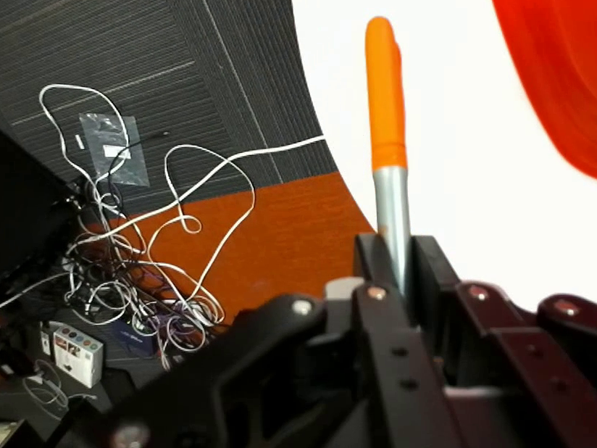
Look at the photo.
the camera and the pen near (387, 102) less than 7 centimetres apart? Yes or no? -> no
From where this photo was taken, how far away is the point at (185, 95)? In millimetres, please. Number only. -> 1203
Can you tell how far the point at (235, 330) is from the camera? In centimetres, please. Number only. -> 11.3
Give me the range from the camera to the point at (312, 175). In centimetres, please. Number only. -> 123.6
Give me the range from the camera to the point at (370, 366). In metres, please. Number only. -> 0.095
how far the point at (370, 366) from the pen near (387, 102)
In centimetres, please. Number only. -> 10.3
